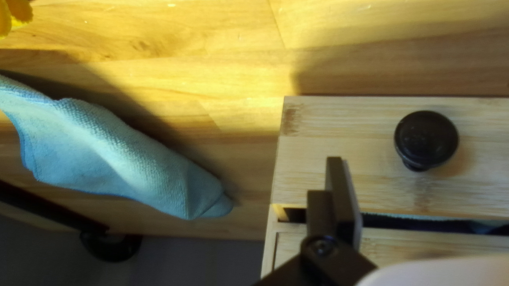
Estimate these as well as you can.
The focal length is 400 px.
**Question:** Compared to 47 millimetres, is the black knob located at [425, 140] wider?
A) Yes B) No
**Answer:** B

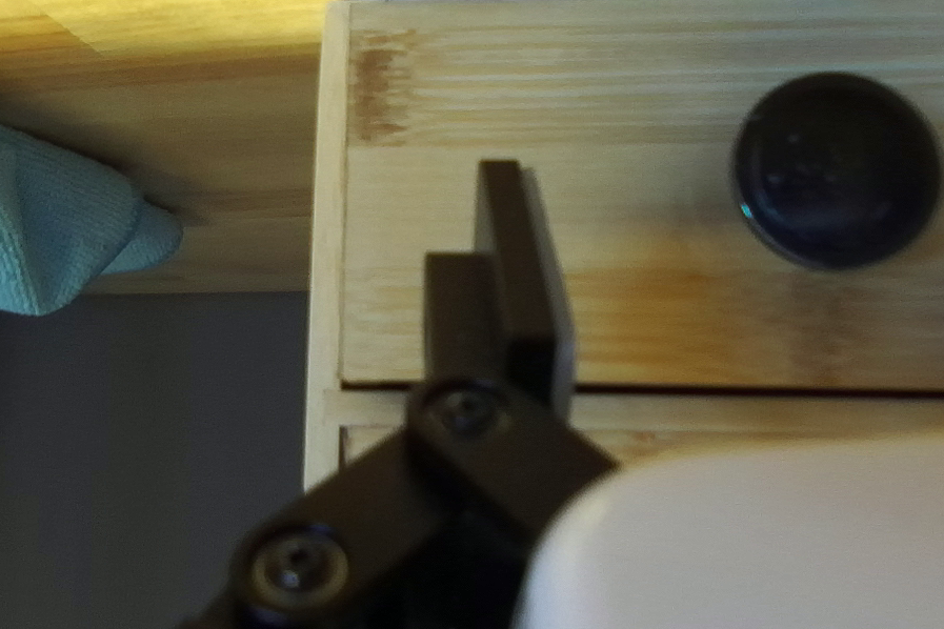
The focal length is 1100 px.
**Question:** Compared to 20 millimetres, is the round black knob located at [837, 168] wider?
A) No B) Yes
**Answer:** B

